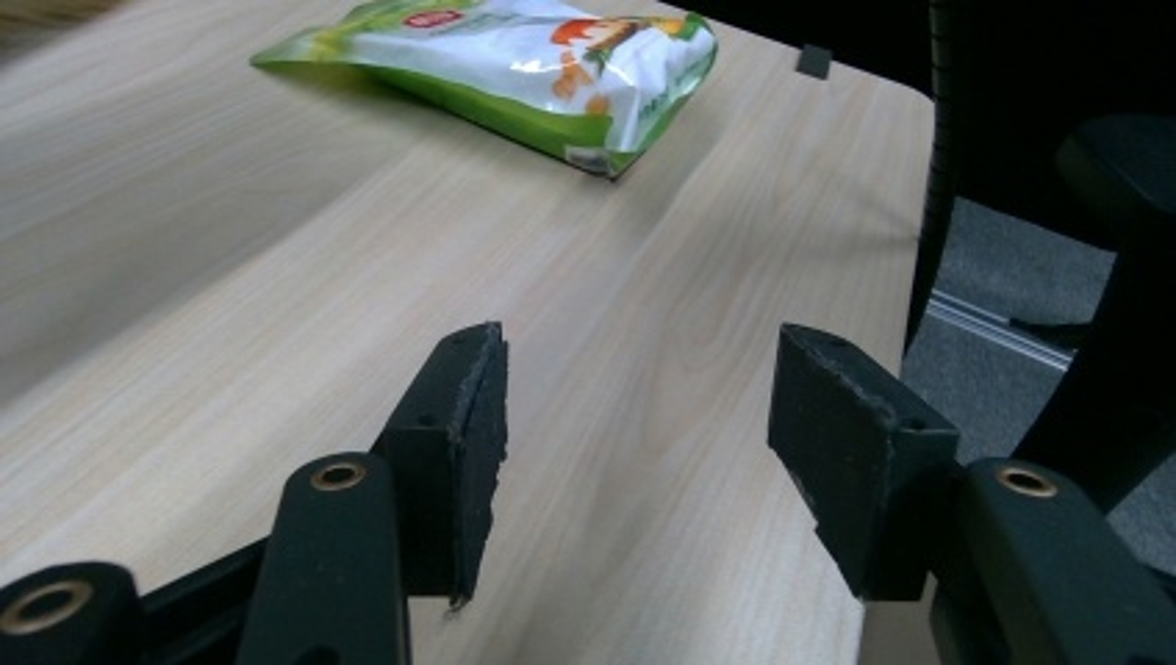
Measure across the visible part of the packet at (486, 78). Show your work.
Physical size ~ 21.5 cm
Endpoints: (253, 56), (687, 98)
Size in the image = sqrt((687 - 253)**2 + (98 - 56)**2) = 436 px
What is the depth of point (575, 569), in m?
0.157
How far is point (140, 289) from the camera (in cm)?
19.6
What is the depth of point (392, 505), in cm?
6.3
